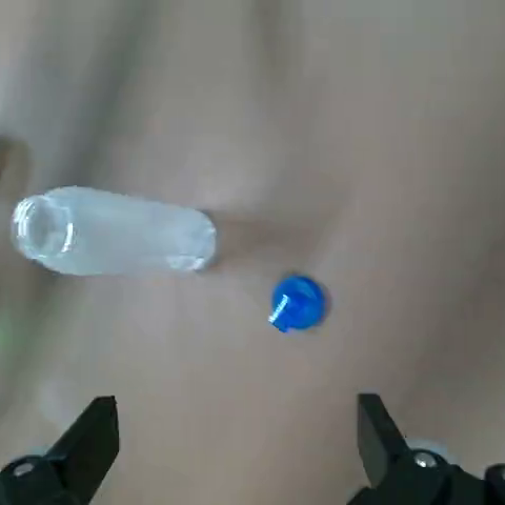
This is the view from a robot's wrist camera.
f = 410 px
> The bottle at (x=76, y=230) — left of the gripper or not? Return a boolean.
True
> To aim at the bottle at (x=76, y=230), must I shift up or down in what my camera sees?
Up
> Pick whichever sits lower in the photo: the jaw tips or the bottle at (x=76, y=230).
The jaw tips
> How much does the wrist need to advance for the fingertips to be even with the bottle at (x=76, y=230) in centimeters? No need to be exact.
22 cm
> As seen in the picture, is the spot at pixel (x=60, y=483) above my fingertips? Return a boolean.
False
